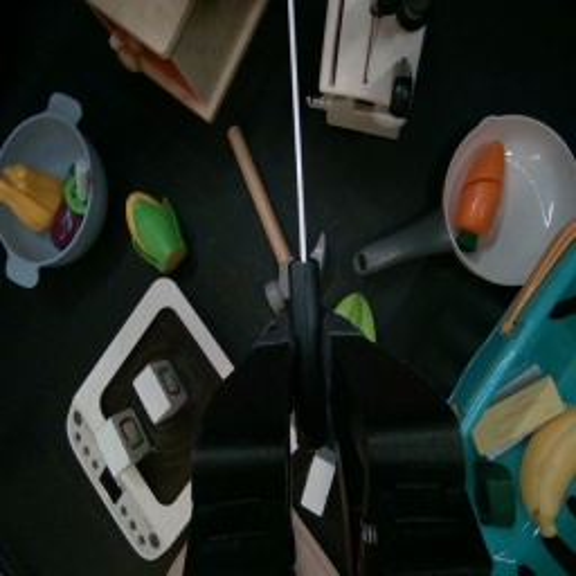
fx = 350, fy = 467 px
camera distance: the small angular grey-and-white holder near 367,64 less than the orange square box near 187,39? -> yes
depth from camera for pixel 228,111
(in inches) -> approx. 15.2 inches
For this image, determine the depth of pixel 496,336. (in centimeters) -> approx. 23.2 centimeters
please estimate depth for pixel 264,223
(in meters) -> approx. 0.358 meters
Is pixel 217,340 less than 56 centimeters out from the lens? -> yes
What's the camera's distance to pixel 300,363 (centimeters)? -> approx. 12.1 centimeters
